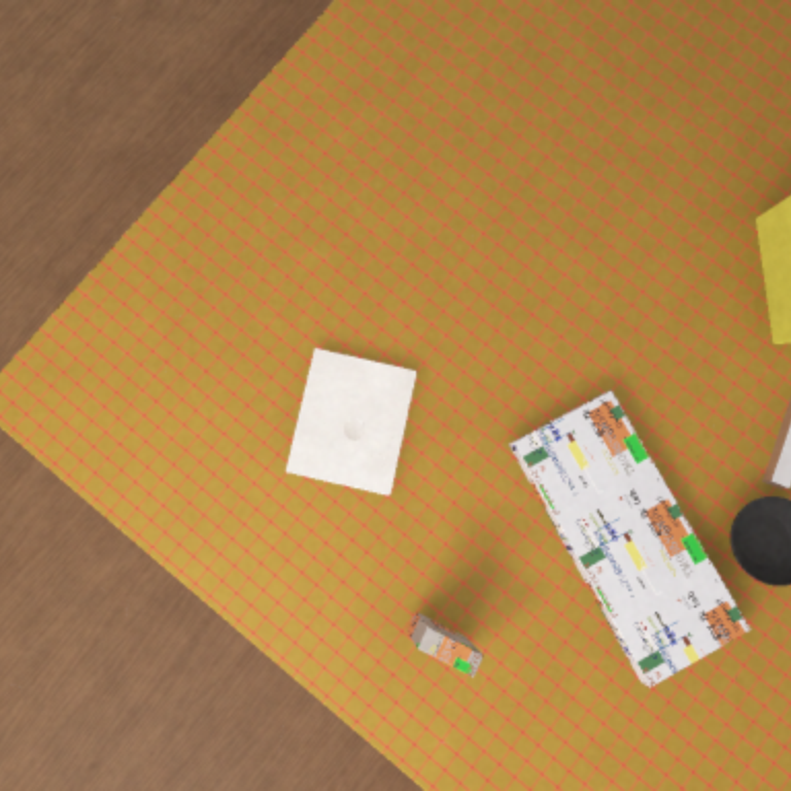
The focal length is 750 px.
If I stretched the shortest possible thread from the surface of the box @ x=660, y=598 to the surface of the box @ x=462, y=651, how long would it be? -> 5.1 in
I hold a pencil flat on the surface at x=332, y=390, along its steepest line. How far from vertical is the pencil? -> 90 degrees
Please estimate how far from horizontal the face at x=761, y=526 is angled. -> 1 degree
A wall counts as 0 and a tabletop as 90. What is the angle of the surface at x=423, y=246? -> 90 degrees
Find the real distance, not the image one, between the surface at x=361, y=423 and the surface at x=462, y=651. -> 9.2 in
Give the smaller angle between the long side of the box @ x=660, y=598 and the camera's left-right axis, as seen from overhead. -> 62 degrees
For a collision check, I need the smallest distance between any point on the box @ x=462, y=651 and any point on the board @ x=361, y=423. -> 4.5 in
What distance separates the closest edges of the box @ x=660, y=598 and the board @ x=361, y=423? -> 4.1 in
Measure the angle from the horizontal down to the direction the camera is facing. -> 80 degrees
